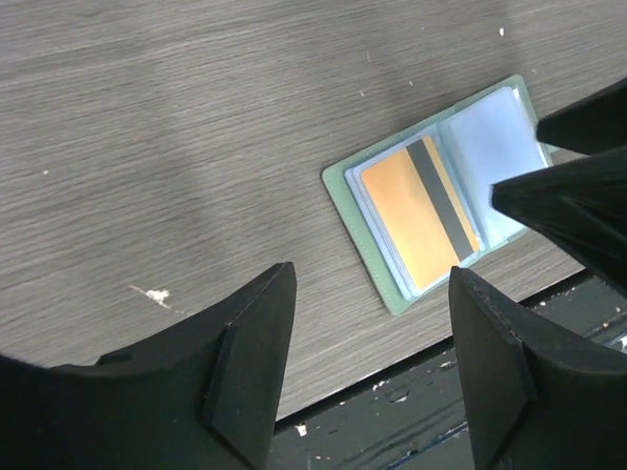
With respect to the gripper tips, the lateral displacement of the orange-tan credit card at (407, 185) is 2 centimetres to the right.
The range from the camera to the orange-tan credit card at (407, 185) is 29 centimetres.
